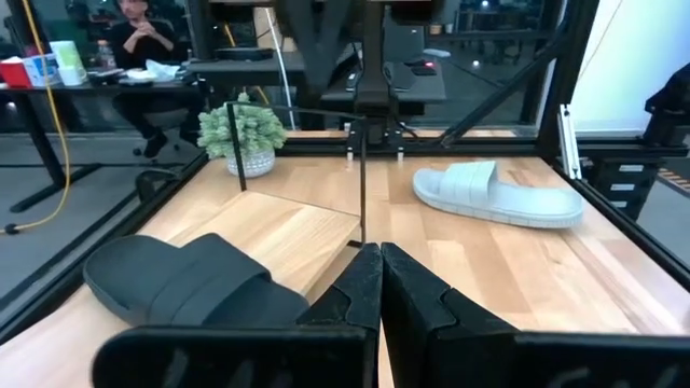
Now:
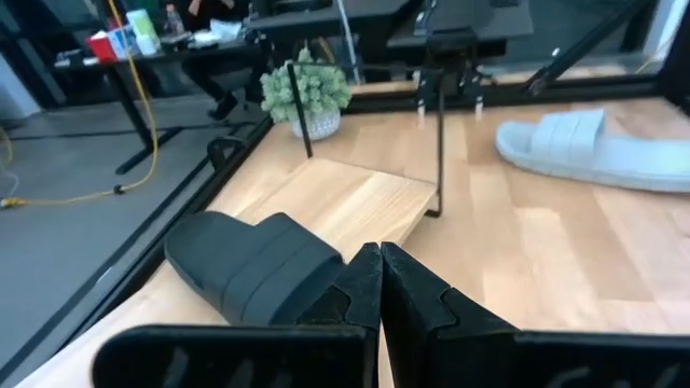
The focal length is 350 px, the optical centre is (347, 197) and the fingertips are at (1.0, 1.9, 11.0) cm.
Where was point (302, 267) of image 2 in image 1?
[231, 282]
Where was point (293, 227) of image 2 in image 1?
[225, 247]
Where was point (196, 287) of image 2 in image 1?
[118, 307]
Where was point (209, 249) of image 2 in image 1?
[135, 270]
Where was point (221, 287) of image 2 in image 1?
[147, 303]
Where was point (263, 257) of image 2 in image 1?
[193, 272]
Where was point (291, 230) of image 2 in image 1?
[222, 249]
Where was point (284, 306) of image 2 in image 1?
[210, 318]
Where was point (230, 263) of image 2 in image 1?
[158, 280]
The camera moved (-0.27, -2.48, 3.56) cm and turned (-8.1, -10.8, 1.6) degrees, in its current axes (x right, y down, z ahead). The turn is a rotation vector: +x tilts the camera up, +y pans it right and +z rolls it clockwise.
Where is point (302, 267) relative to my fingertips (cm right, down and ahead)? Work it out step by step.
In image 1: (231, 282)
Lens distortion: small
Without the rotation = (231, 282) rotated by (8.1, 10.8, -1.6) degrees = (304, 231)
Parallax in y = 231 − 267 = -36 px
Pixels from centre = 231 − 197 = 34 px
Depth = (focal length × move down − pixels from centre × move ahead) / parallax = (350 × (-2.48) − 34 × 3.56) / (-36) = (-868 − 121.04) / (-36) = -989.04 / (-36) = 27.5 cm
Right of the camera = (x − centre x) × depth / focal length = (302 − 347) × 27.5 / 350 = -3.5 cm
Down from the camera = (y − centre y) × depth / focal length = (267 − 197) × 27.5 / 350 = 5.5 cm
From the fingertips = (right, down, depth) − fingertips = (-3.5, 5.5, 27.5) − (1.0, 1.9, 11.0) = (-4.5, 3.6, 16.5) cm
Between the fingers? no
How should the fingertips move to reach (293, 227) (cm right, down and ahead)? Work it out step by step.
In image 1: (225, 247)
Lens distortion: small
Without the rotation = (225, 247) rotated by (8.1, 10.8, -1.6) degrees = (297, 198)
Parallax in y = 198 − 227 = -29 px
Pixels from centre = 198 − 197 = 1 px
Depth = (focal length × move down − pixels from centre × move ahead) / parallax = (350 × (-2.48) − 1 × 3.56) / (-29) = (-868 − 3.56) / (-29) = -871.56 / (-29) = 30.1 cm
Right of the camera = (x − centre x) × depth / focal length = (293 − 347) × 30.1 / 350 = -4.6 cm
Down from the camera = (y − centre y) × depth / focal length = (227 − 197) × 30.1 / 350 = 2.6 cm
From the fingertips = (right, down, depth) − fingertips = (-4.6, 2.6, 30.1) − (1.0, 1.9, 11.0) = (-5.6, 0.7, 19.1) cm
Between the fingers? no
